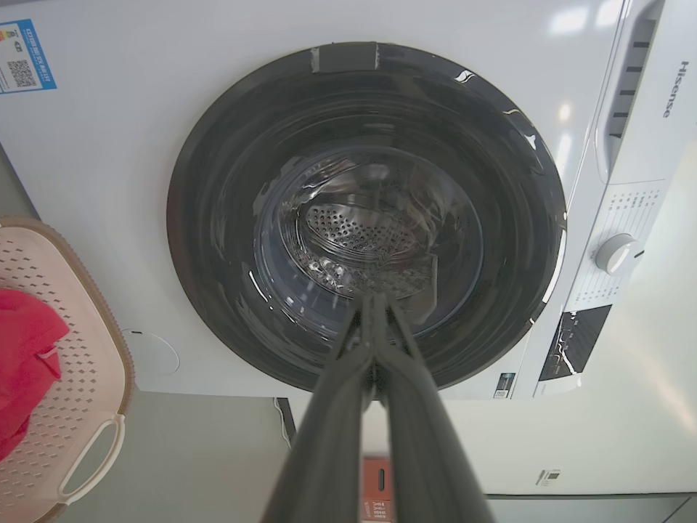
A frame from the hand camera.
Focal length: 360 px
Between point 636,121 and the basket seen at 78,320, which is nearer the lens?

point 636,121

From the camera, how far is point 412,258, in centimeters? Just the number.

49.7

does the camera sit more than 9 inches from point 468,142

Yep

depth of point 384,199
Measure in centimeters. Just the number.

45.1

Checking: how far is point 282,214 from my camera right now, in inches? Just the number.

18.1

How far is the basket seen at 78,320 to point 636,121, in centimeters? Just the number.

69.7

